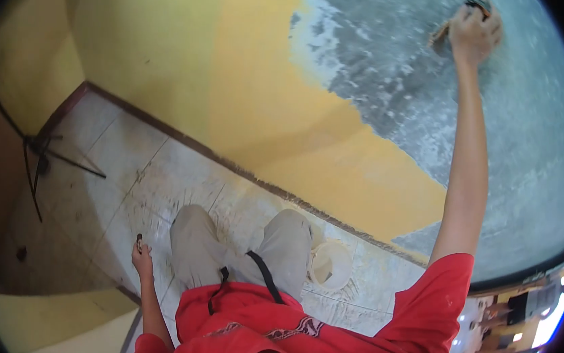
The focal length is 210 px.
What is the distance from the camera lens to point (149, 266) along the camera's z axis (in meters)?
0.459

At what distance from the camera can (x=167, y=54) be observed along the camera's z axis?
0.529 metres

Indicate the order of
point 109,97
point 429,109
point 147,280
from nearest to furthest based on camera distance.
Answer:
point 429,109 → point 147,280 → point 109,97

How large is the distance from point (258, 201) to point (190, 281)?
0.559m

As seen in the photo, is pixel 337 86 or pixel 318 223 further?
pixel 318 223

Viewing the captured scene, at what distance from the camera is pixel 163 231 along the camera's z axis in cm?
79.4

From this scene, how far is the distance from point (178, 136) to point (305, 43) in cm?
78.3

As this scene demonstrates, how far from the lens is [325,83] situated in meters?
0.450

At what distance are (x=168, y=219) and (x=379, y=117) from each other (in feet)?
2.935

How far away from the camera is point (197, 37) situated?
0.452 meters

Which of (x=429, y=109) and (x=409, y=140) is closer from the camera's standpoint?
(x=429, y=109)

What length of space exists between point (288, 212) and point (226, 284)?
309 millimetres

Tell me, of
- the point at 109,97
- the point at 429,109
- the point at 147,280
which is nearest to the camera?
the point at 429,109

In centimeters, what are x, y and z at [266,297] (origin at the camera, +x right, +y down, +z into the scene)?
(-4.0, 32.9, 49.9)

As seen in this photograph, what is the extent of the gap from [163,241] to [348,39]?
37.90 inches

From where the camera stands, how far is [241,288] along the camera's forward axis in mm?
525

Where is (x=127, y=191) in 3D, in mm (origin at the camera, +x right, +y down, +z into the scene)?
(-736, 71, 791)

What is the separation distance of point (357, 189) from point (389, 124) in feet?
1.142

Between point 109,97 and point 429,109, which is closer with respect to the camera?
point 429,109

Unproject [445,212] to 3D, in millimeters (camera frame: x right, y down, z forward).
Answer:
(259, 56, 250)

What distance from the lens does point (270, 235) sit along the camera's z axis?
0.698 metres

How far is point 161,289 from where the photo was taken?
687 millimetres

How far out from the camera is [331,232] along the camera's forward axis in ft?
3.485
